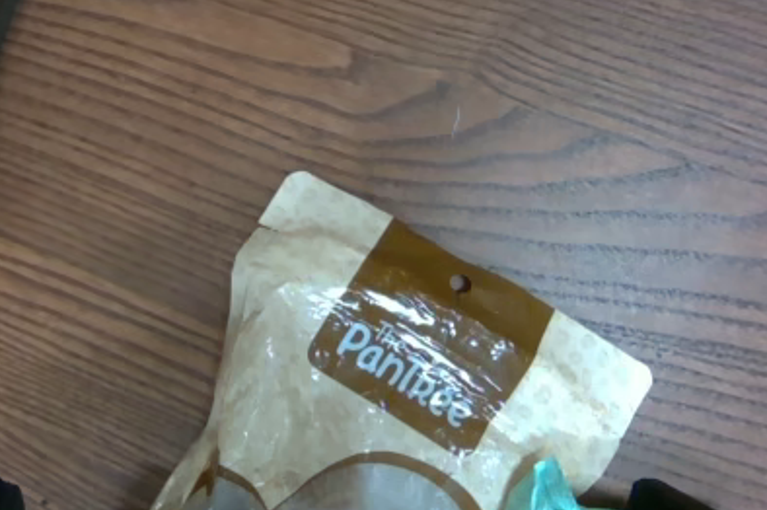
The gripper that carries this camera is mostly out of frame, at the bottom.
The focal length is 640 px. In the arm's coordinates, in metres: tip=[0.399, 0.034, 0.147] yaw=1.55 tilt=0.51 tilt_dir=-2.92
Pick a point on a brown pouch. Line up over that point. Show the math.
Brown pouch: at (413, 380)
Where the gripper would land: (358, 395)
Error right in the image ~ 0.020 m
Error up in the image ~ 0.005 m
Image right, in the arm's axes = (cos(yaw), sin(yaw)) = (cos(1.55), sin(1.55)) = (0.021, 1.000)
Image up, in the arm's axes = (-sin(yaw), cos(yaw)) = (-1.000, 0.021)
Move = error right * image right + error up * image up = 0.020 * (0.021, 1.000) + 0.005 * (-1.000, 0.021) = (-0.005, 0.020) m
Goal = tip + move = (0.399, 0.034) + (-0.005, 0.020) = (0.394, 0.054) m
Distance to move = sqrt((-0.005)**2 + 0.020**2) = 0.021 m
Lined up before moving (within 0.02 m)? 0.021 >= 0.02, so no
